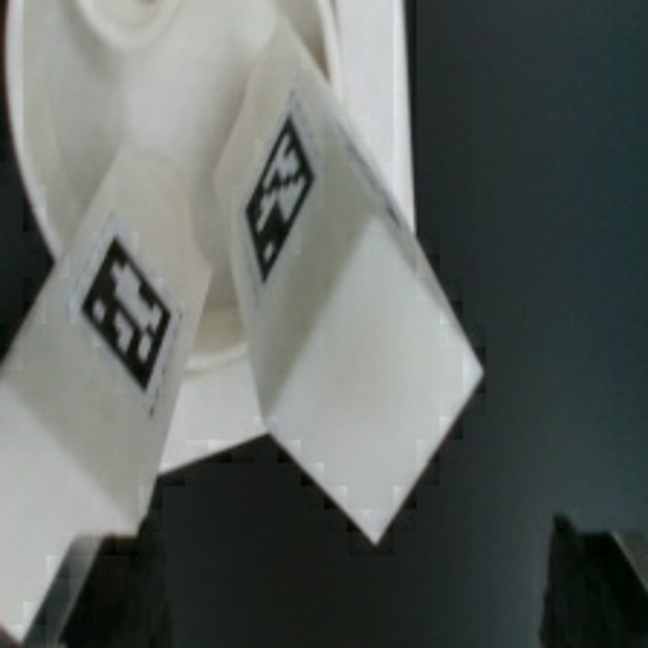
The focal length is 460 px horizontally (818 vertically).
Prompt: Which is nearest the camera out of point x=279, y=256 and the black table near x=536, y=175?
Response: Checking point x=279, y=256 against the black table near x=536, y=175, the one with less depth is point x=279, y=256.

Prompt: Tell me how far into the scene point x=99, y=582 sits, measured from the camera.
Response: The depth of point x=99, y=582 is 7.0 centimetres.

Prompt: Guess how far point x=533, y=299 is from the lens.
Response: Point x=533, y=299 lies at roughly 21.3 centimetres from the camera.

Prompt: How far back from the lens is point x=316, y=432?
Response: Point x=316, y=432 lies at roughly 10.4 centimetres from the camera.

